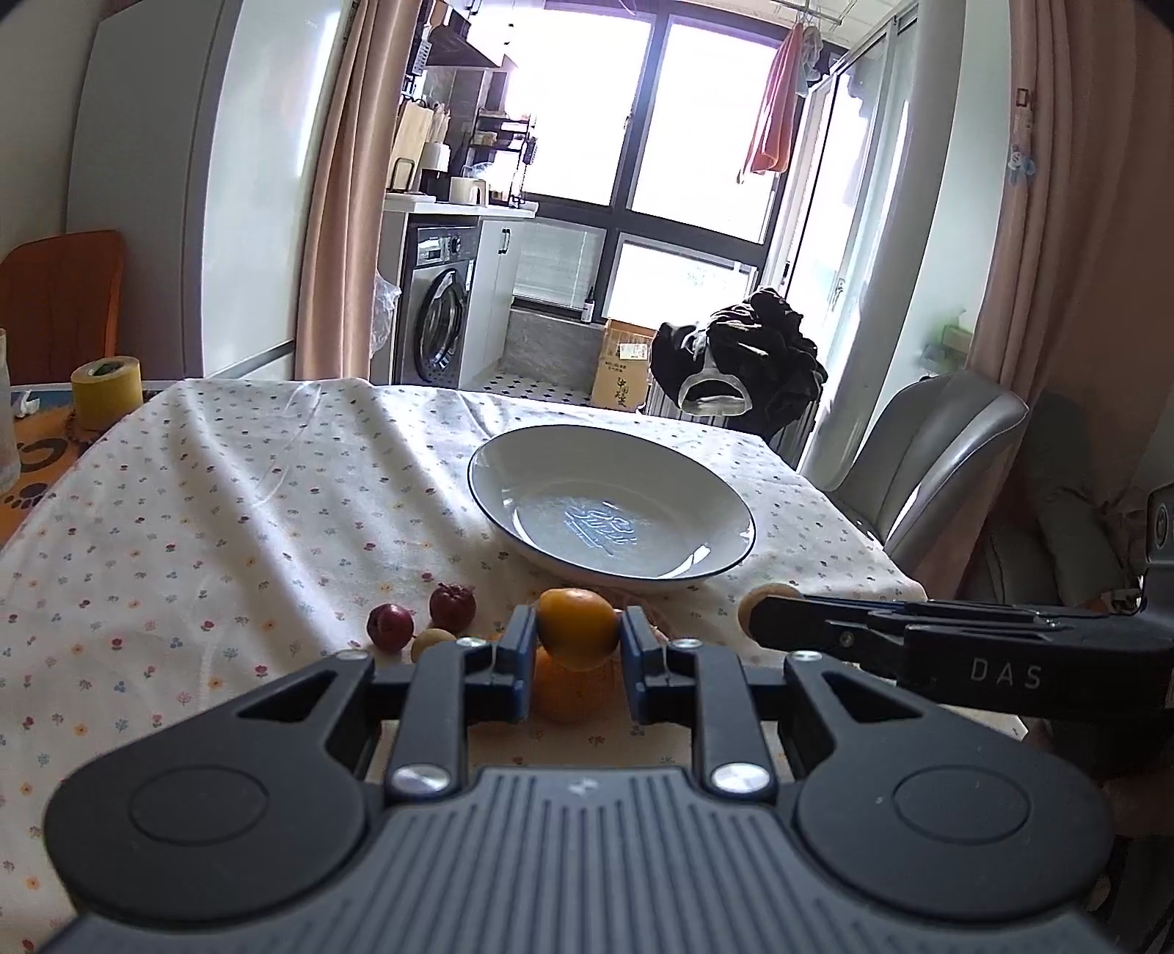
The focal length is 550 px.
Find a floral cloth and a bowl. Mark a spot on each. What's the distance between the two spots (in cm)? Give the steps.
Floral cloth: pixel (226, 541), depth ~ 28.8 cm
Bowl: pixel (605, 508), depth ~ 42.3 cm
Offset in the image plane ~ 24.2 cm
Depth offset = 42.3 - 28.8 = 13.5 cm
Distance = sqrt(offset in the image plane**2 + depth offset**2) = sqrt(24.2**2 + 13.5**2) = 27.7 cm
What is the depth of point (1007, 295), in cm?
90.9
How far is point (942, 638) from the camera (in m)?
0.110
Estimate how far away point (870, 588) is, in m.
0.395
